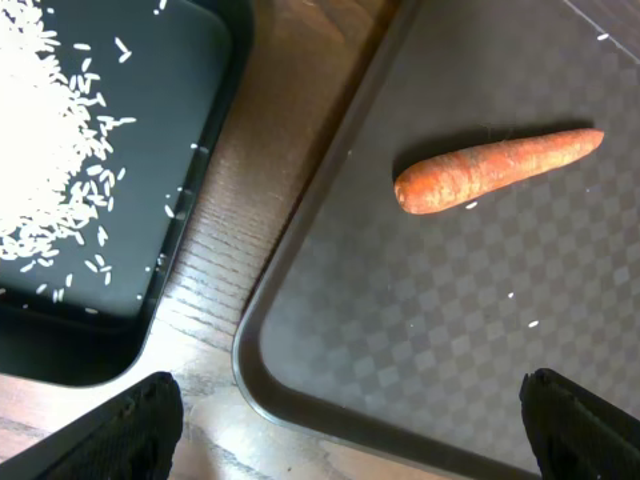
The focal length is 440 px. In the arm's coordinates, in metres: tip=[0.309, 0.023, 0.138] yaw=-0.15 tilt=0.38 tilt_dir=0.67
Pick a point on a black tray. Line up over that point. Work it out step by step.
Black tray: at (54, 344)
Where the gripper would land: (276, 255)
Offset right in the image ≈ -0.109 m
Offset up in the image ≈ -0.038 m
Image right, in the arm's axes = (cos(yaw), sin(yaw)) = (cos(-0.15), sin(-0.15)) = (0.989, -0.149)
Image up, in the arm's axes = (-sin(yaw), cos(yaw)) = (0.149, 0.989)
Move = offset right × image right + offset up × image up = -0.109 × (0.989, -0.149) + (-0.038) × (0.149, 0.989) = (-0.113, -0.021) m
New position = tip + move = (0.309, 0.023) + (-0.113, -0.021) = (0.196, 0.002) m
Distance to move = √((-0.113)² + (-0.021)²) = 0.115 m
Already lined up (within 0.02 m)? 0.115 ≥ 0.02, so no
